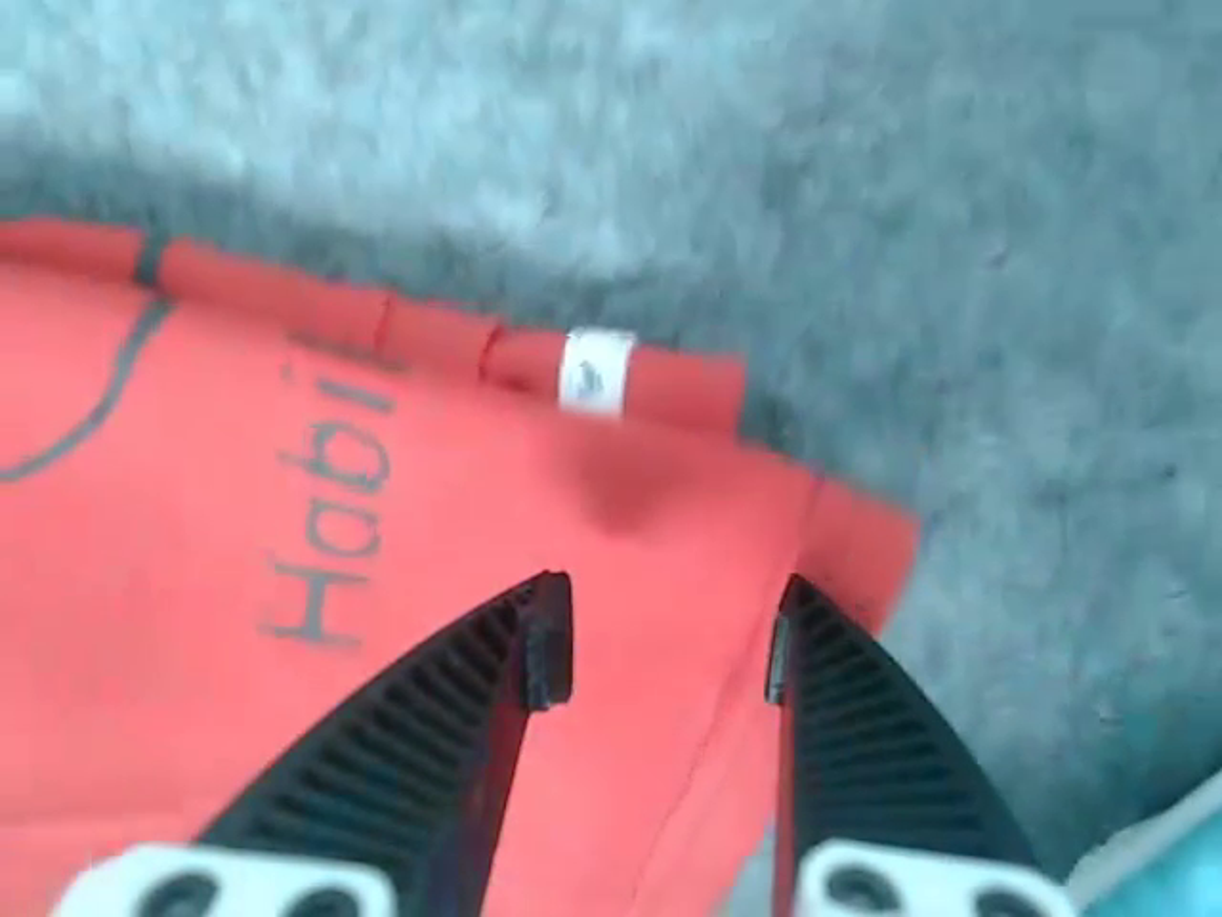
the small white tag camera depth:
13.4 centimetres.
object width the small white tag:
1.0 centimetres.
